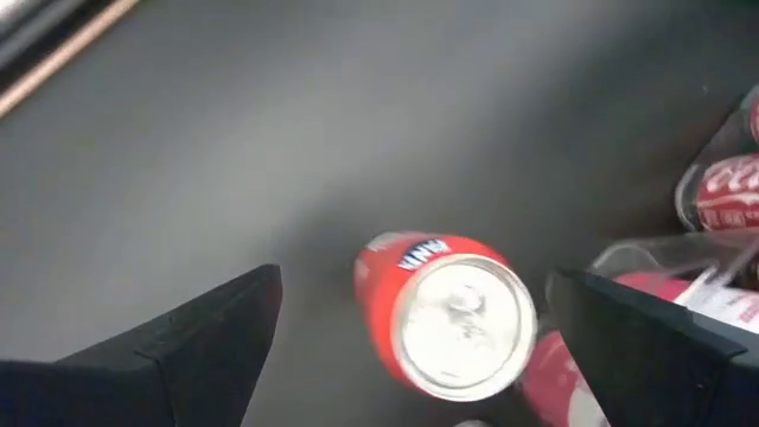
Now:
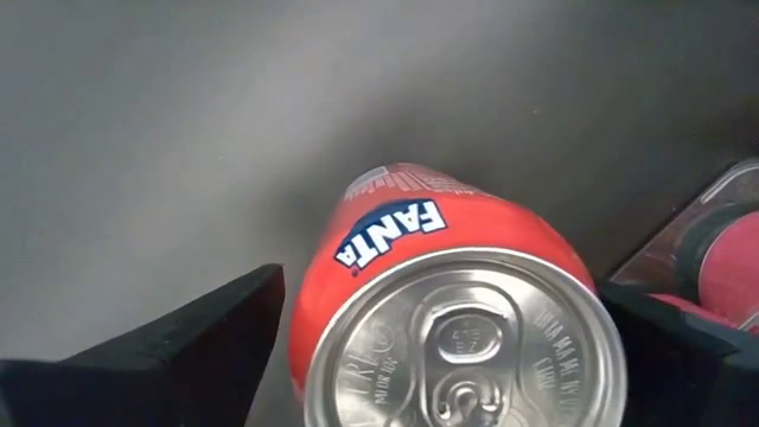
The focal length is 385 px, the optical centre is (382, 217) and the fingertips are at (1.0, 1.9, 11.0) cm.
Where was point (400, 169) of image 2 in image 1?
[403, 232]
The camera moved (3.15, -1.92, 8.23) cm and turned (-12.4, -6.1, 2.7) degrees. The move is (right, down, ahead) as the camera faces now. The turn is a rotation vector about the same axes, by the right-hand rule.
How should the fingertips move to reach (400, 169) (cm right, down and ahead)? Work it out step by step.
Match in image 1: (403, 232)
Lens distortion: small
Without the rotation = (403, 232) rotated by (12.4, 6.1, -2.7) degrees = (444, 146)
Disparity in x = 444 - 400 = 44 px
Pixels from centre = 444 - 382 = 62 px
Depth = (focal length · move right - pixels from centre · move ahead) / disparity = (385 · 3.15 - 62 · 8.23) / 44 = (1212.75 - 510.26) / 44 = 702.49 / 44 = 16.0 cm
Right of the camera = (x - centre x) · depth / focal length = (400 - 382) · 16.0 / 385 = 0.7 cm
Down from the camera = (y - centre y) · depth / focal length = (169 - 217) · 16.0 / 385 = -2.0 cm
From the fingertips = (right, down, depth) - fingertips = (0.7, -2.0, 16.0) - (1.0, 1.9, 11.0) = (-0.3, -3.9, 5.0) cm
Between the fingers? no
